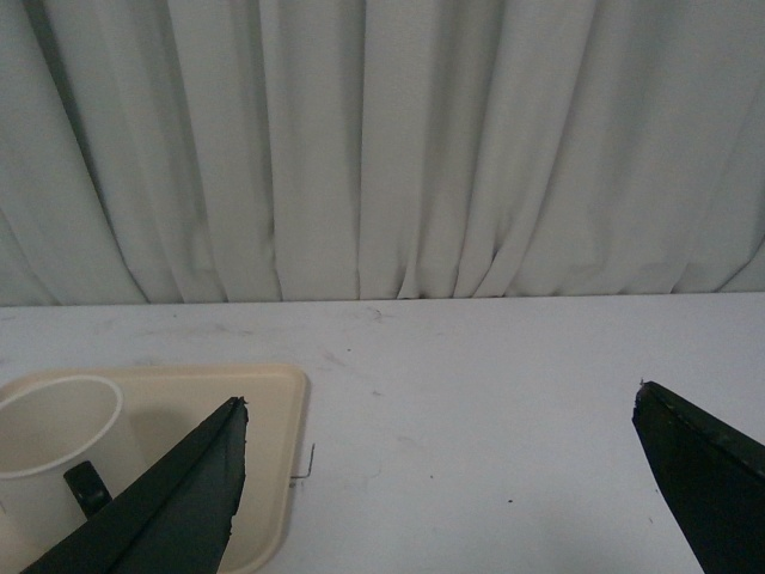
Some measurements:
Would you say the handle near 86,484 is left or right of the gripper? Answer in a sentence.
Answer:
In this image, the handle near 86,484 sits on the gripper's left.
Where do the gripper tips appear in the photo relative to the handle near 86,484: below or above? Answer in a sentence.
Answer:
The gripper tips appear above the handle near 86,484 in the photo.
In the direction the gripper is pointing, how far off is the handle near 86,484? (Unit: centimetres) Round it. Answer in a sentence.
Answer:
The fingertips would draw level with the handle near 86,484 after a forward move of 11 cm.
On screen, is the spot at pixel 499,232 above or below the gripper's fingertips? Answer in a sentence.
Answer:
In the picture, the spot at pixel 499,232 is above the gripper's fingertips.
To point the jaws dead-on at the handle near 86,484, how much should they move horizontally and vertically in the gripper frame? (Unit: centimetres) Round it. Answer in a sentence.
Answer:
The in-plane displacement from the gripper axis to the handle near 86,484 amounts to 19 cm left and 17 cm down.
